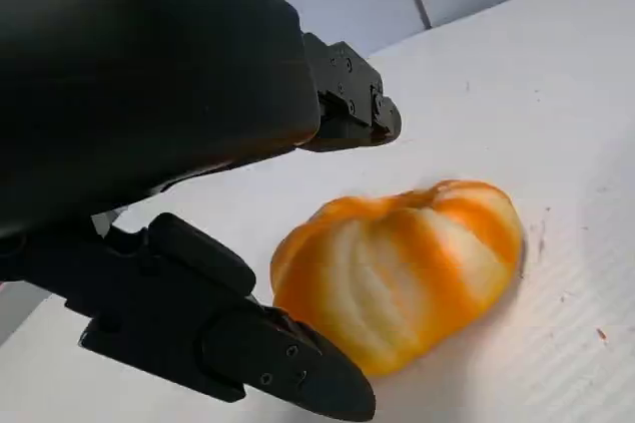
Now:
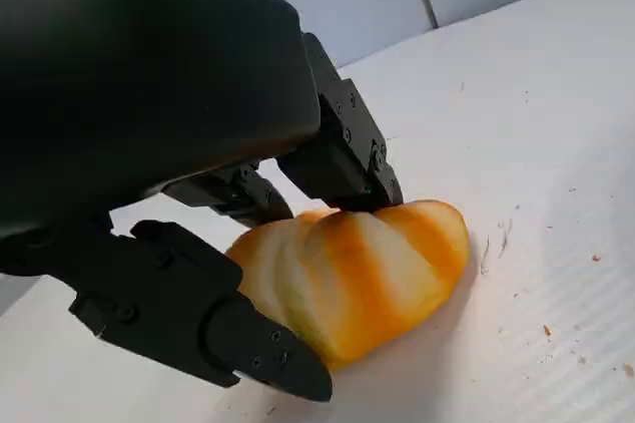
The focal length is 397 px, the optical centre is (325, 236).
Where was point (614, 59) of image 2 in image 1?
[623, 55]
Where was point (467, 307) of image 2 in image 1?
[512, 313]
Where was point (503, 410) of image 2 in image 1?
[569, 418]
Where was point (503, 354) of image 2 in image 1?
[559, 360]
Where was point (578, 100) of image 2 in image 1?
[593, 98]
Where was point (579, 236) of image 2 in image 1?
[618, 236]
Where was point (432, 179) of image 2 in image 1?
hidden
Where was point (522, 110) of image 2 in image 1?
[535, 110]
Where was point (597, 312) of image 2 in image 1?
out of view
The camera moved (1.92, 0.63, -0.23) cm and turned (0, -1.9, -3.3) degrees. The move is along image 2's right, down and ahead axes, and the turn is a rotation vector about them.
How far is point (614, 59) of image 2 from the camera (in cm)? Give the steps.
Match in image 1: (623, 55)
Lens distortion: small
Corrected for the turn = (623, 55) rotated by (0, 1.9, 3.3) degrees = (654, 68)
Shift in x = 654 - 614 = 40 px
Pixels from centre = 654 - 325 = 329 px
Depth = (focal length × move right - pixels from centre × move ahead) / shift = (397 × 1.92 - 329 × (-0.23)) / 40 = (762.24 - (-75.67)) / 40 = 837.91 / 40 = 20.9 cm
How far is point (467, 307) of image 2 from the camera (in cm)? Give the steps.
Match in image 1: (512, 313)
Lens distortion: small
Corrected for the turn = (512, 313) rotated by (0, 1.9, 3.3) degrees = (523, 325)
Shift in x = 523 - 467 = 56 px
Pixels from centre = 523 - 325 = 198 px
Depth = (focal length × move right - pixels from centre × move ahead) / shift = (397 × 1.92 - 198 × (-0.23)) / 56 = (762.24 - (-45.54)) / 56 = 807.78 / 56 = 14.4 cm
